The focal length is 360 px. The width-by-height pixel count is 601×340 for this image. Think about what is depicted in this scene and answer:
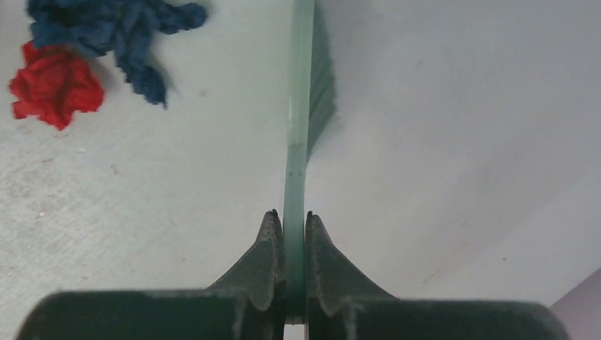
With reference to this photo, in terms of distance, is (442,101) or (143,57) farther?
(442,101)

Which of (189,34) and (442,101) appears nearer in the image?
(189,34)

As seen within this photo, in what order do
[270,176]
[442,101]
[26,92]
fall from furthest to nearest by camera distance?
1. [442,101]
2. [270,176]
3. [26,92]

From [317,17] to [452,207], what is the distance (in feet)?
0.769

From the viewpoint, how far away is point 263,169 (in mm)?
271

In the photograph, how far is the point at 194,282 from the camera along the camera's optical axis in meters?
0.292

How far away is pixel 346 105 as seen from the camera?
0.893ft

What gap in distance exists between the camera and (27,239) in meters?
0.233

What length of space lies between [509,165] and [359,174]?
17.4 centimetres

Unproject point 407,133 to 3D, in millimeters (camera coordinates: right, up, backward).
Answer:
(90, 31, -302)

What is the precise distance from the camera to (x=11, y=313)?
250mm

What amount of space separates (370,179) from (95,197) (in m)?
0.210

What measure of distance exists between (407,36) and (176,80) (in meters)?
0.167

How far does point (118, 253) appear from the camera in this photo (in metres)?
0.259

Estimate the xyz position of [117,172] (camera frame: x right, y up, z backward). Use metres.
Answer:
(-0.121, -0.001, -0.235)

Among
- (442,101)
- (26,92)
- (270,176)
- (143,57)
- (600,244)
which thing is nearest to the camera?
(26,92)

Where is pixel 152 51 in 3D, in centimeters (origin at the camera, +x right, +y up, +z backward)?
(-8.8, 7.0, -21.2)

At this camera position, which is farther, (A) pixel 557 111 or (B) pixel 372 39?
(A) pixel 557 111

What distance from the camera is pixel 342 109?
272mm

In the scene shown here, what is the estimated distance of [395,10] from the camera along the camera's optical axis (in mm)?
253

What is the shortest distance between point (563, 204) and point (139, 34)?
0.478 m

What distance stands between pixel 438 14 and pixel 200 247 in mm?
253

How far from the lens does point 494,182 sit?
366mm
